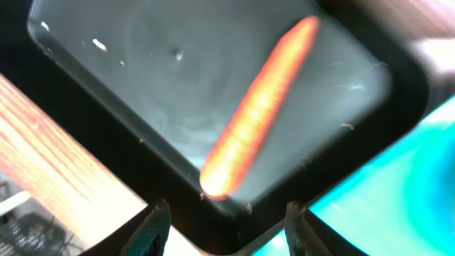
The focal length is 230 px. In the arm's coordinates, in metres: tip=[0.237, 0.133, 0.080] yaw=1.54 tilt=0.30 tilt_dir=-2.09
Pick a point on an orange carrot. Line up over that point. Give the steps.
Orange carrot: pixel (229, 160)
Where the gripper would land: (256, 141)
Error right in the image ≈ -0.018 m
Error up in the image ≈ -0.014 m
Image right, in the arm's axes = (cos(yaw), sin(yaw)) = (cos(1.54), sin(1.54)) = (0.031, 1.000)
Image up, in the arm's axes = (-sin(yaw), cos(yaw)) = (-1.000, 0.031)
Move = error right × image right + error up × image up = -0.018 × (0.031, 1.000) + (-0.014) × (-1.000, 0.031) = (0.013, -0.018) m
New position = tip + move = (0.237, 0.133) + (0.013, -0.018) = (0.250, 0.115) m
Length of the move = √(0.013² + (-0.018)²) = 0.022 m
Lined up before moving (within 0.02 m)? 0.022 ≥ 0.02, so no
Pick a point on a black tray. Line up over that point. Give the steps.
Black tray: pixel (217, 224)
Where the gripper would land: (256, 141)
Error right in the image ≈ -0.030 m
Error up in the image ≈ -0.080 m
Image right, in the arm's axes = (cos(yaw), sin(yaw)) = (cos(1.54), sin(1.54)) = (0.031, 1.000)
Image up, in the arm's axes = (-sin(yaw), cos(yaw)) = (-1.000, 0.031)
Move = error right × image right + error up × image up = -0.030 × (0.031, 1.000) + (-0.080) × (-1.000, 0.031) = (0.079, -0.032) m
New position = tip + move = (0.237, 0.133) + (0.079, -0.032) = (0.316, 0.101) m
Length of the move = √(0.079² + (-0.032)²) = 0.085 m
Lined up before moving (within 0.02 m)? 0.085 ≥ 0.02, so no
